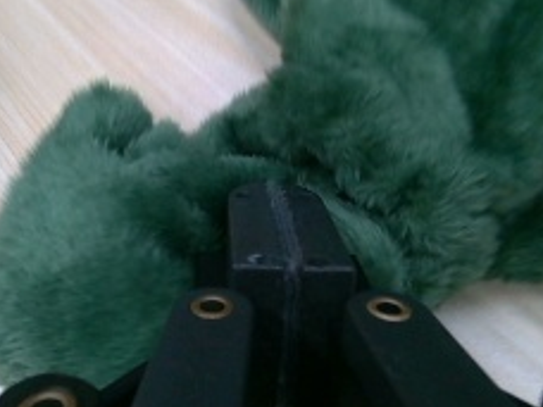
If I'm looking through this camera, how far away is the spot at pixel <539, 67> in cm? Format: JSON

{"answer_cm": 10.5}

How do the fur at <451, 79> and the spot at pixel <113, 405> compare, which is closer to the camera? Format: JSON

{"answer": "spot at pixel <113, 405>"}

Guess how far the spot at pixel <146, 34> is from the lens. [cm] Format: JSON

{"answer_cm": 17.2}

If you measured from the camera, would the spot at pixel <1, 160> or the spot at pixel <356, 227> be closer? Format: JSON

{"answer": "spot at pixel <356, 227>"}

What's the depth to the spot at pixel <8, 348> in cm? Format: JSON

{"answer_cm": 8.0}

